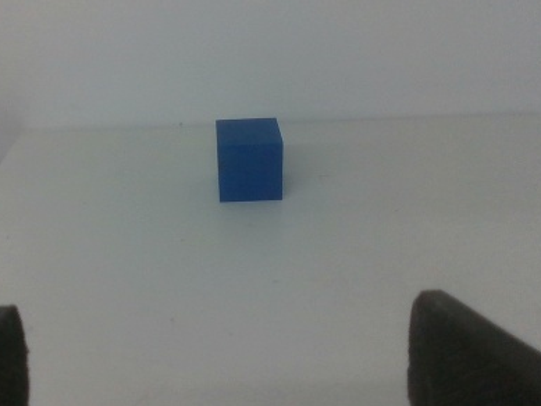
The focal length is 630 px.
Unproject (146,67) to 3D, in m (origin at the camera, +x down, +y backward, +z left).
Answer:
(-0.134, -0.610, 0.122)

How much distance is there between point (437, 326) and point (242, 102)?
21.26 inches

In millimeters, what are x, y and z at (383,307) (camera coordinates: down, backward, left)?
(63, -390, -67)

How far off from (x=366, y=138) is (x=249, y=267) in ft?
0.78

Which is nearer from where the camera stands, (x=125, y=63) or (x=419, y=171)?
(x=419, y=171)

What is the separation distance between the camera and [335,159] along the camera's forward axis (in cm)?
57.5

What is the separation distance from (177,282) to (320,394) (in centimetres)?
12.8

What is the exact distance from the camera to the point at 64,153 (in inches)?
23.37

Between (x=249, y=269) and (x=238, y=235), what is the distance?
1.72 inches

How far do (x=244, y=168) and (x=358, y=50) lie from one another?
0.20 metres

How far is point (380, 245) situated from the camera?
1.479 feet

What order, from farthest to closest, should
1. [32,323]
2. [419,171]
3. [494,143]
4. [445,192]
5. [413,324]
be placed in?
1. [494,143]
2. [419,171]
3. [445,192]
4. [32,323]
5. [413,324]

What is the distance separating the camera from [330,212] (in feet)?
1.62

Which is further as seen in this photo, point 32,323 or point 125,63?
point 125,63

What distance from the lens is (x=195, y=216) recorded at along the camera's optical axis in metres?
0.49

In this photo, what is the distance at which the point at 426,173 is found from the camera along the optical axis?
21.54 inches

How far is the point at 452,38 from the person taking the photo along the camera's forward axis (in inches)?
23.87

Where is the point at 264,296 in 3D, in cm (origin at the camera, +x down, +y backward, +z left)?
(5.9, -40.0, 0.4)

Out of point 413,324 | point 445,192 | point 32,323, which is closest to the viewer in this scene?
point 413,324

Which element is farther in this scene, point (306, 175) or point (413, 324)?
point (306, 175)

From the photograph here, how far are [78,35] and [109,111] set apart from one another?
0.08m

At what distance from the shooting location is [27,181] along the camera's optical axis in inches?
21.41

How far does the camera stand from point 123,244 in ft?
1.49
